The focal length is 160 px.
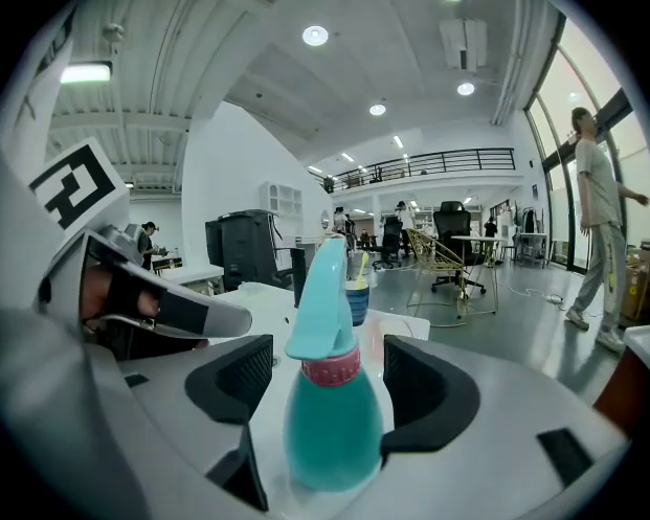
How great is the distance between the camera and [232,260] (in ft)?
5.20

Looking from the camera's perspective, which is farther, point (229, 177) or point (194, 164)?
point (229, 177)

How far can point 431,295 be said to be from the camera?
1547 millimetres

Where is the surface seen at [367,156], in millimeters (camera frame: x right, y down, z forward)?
(1660, -4024, 5358)

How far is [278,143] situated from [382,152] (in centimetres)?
399.4

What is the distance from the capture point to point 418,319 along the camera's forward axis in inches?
12.48

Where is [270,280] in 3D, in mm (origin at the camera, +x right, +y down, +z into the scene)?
(-613, 236, 1718)

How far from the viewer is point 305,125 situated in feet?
15.54

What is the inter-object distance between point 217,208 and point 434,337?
10.001 ft

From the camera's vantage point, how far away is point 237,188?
2.39 meters

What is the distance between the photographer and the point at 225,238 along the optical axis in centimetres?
159.4

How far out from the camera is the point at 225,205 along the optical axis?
224.9 cm

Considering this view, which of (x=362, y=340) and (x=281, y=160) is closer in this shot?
(x=362, y=340)

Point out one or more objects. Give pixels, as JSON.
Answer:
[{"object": "bottle", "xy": [333, 412]}]

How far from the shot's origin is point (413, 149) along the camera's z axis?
437.6 centimetres

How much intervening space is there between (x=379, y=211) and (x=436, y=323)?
15.852 feet

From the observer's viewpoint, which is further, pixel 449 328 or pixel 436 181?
pixel 436 181

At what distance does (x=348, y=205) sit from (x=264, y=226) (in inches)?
193.64
